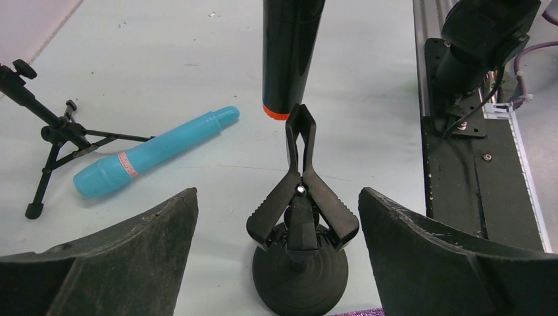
Input: What's the depth to the black spring clip at <322, 201>? (in centimetres)
Output: around 13.3 centimeters
Input: Find how much deeper pixel <214, 100> is than the black round-based stand at <299, 277> in this image. (in centimetres)
Output: around 15.5 centimeters
Input: Compare pixel <204, 183> with pixel <209, 56>: which one is closer to the camera?
Output: pixel <204, 183>
Input: distance from camera to pixel <16, 232>? (in centimetres)
Output: around 37.2 centimeters
Input: depth check: pixel <183, 83> beyond pixel <162, 24>?
Output: no
Input: what is distance of pixel <164, 66> to the camera
(in centimetres)
Output: around 50.8 centimeters
